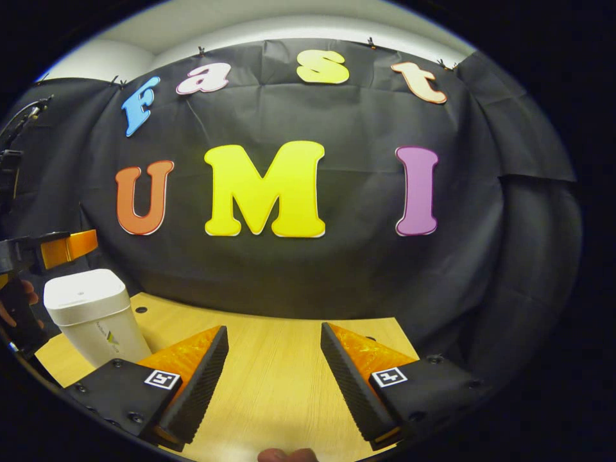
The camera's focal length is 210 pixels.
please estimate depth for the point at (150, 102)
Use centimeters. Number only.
46.6
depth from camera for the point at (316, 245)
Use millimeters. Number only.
558
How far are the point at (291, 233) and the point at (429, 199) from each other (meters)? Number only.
0.439
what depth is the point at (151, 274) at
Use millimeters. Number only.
569
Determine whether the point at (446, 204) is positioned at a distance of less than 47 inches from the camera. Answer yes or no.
Yes.
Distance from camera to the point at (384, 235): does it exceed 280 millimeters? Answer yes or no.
Yes.
